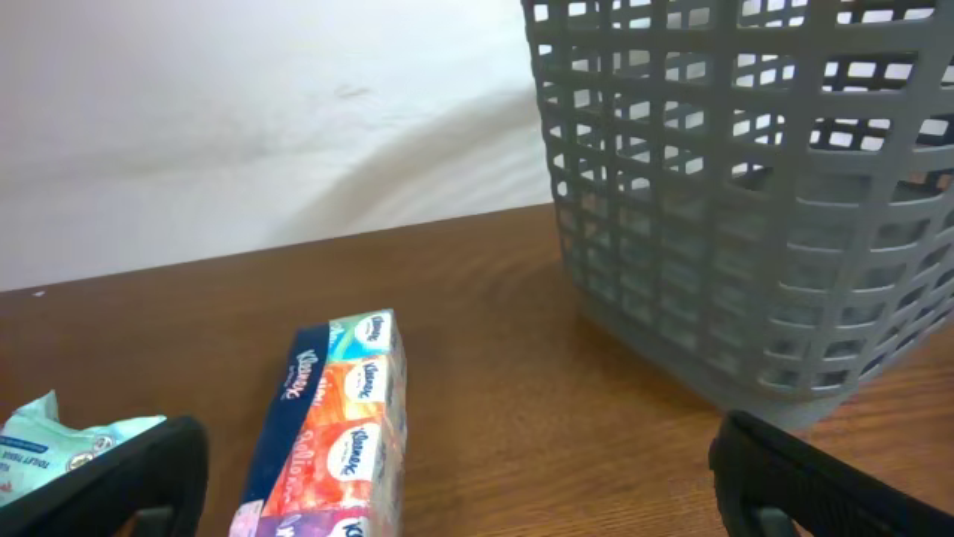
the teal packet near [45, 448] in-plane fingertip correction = 25.1 cm to the left, 14.4 cm down
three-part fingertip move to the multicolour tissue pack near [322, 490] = 7.2 cm to the left, 12.1 cm down, 8.7 cm forward
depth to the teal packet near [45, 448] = 27.9 cm
